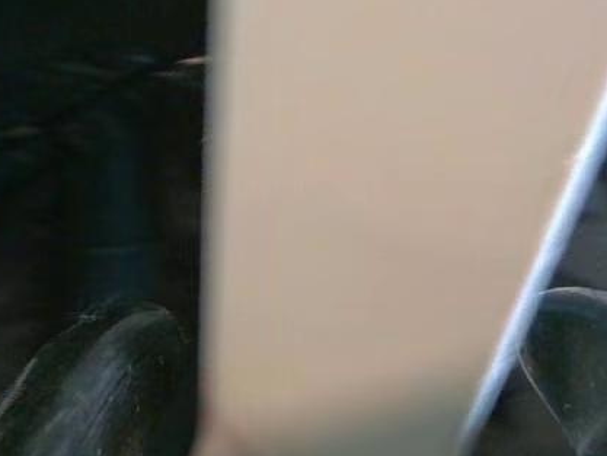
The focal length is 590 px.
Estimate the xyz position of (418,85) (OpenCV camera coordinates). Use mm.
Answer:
(12, -15, 65)

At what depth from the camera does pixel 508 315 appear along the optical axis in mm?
67

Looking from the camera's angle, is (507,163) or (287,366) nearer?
(507,163)

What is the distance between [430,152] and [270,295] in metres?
0.03

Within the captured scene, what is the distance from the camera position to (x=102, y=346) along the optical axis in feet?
0.25

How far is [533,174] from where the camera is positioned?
63mm

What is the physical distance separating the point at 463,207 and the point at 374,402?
0.104 feet

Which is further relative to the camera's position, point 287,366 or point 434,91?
point 287,366

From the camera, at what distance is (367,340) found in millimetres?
78

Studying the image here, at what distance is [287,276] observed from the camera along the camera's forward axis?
0.265 feet

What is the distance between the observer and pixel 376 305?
2.96 inches

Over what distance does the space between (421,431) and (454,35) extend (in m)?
0.05

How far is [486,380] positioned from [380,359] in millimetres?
14

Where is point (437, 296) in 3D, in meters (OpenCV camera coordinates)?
(0.016, 0.008, 0.071)

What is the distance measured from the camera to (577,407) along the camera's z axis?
0.08 metres

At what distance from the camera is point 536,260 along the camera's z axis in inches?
2.53

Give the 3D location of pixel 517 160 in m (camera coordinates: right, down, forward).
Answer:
(0.023, -0.007, 0.063)

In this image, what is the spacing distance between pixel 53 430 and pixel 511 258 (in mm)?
53

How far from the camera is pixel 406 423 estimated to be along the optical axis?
0.08 m
